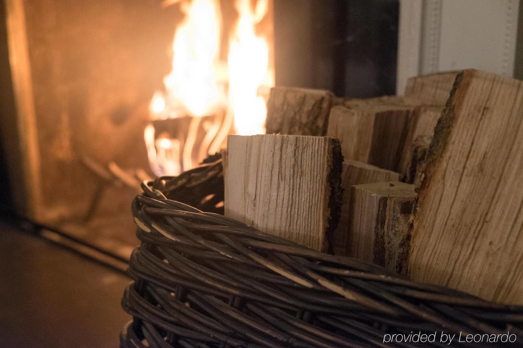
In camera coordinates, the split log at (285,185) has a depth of five hundred sixty-six millimetres.
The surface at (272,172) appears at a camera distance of five hundred sixty-nine millimetres.
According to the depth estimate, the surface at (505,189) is five hundred sixteen millimetres from the camera.
